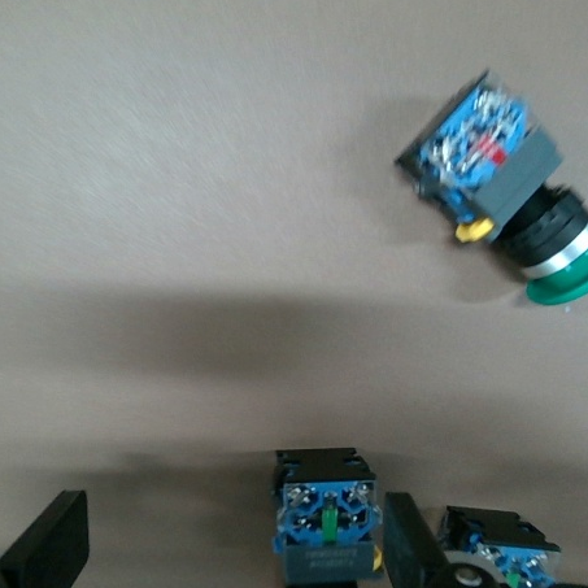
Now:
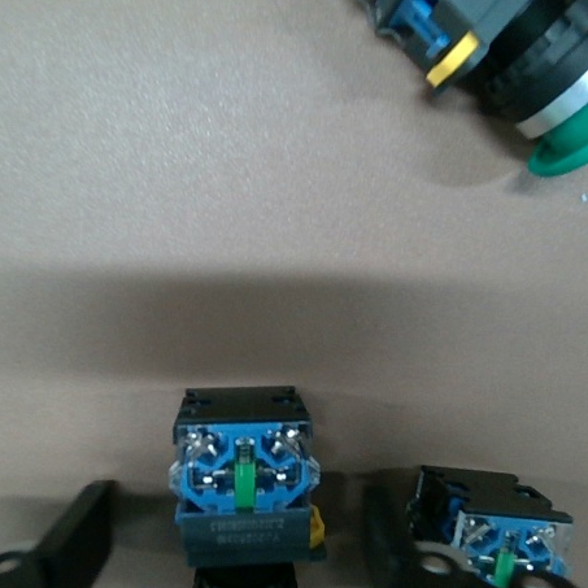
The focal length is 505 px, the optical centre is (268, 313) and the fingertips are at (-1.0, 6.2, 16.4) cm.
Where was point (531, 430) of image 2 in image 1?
[527, 480]
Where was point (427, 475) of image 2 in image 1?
[452, 514]
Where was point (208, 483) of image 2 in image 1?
[303, 523]
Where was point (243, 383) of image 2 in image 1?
[317, 445]
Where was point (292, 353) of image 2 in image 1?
[348, 420]
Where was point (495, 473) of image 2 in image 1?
[502, 511]
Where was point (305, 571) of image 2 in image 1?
[365, 587]
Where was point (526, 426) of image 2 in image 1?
[523, 477]
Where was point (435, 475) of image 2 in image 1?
[458, 514]
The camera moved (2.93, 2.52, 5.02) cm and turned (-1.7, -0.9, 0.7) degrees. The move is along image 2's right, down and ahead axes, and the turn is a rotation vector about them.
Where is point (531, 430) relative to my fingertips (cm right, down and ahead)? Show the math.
In image 1: (527, 480)
Lens distortion: small
With the camera's turn undone = (527, 480) rotated by (1.7, 0.9, -0.7) degrees = (537, 462)
Shift in y = 462 - 430 = 32 px
Pixels from centre = 462 - 313 = 149 px
Depth = (focal length · move down - pixels from centre · move ahead) / shift = (505 · 2.52 - 149 · 5.02) / 32 = (1272.6 - 747.98) / 32 = 524.62 / 32 = 16.4 cm
Right of the camera = (x - centre x) · depth / focal length = (531 - 268) · 16.4 / 505 = 8.5 cm
Down from the camera = (y - centre y) · depth / focal length = (430 - 313) · 16.4 / 505 = 3.8 cm
Offset = (right, down, depth) - fingertips = (8.5, 3.8, 16.4) - (-1.0, 6.2, 16.4) = (9.5, -2.4, 0.0) cm
Between the fingers? no
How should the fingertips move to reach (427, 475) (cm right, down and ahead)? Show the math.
In image 1: (452, 514)
Lens distortion: small
With the camera's turn undone = (452, 514) rotated by (1.7, 0.9, -0.7) degrees = (461, 496)
Shift in x = 461 - 427 = 34 px
Pixels from centre = 461 - 268 = 193 px
Depth = (focal length · move right - pixels from centre · move ahead) / shift = (505 · 2.93 - 193 · 5.02) / 34 = (1479.65 - 968.86) / 34 = 510.79 / 34 = 15.0 cm
Right of the camera = (x - centre x) · depth / focal length = (427 - 268) · 15.0 / 505 = 4.7 cm
Down from the camera = (y - centre y) · depth / focal length = (475 - 313) · 15.0 / 505 = 4.8 cm
Offset = (right, down, depth) - fingertips = (4.7, 4.8, 15.0) - (-1.0, 6.2, 16.4) = (5.7, -1.4, -1.4) cm
Between the fingers? no
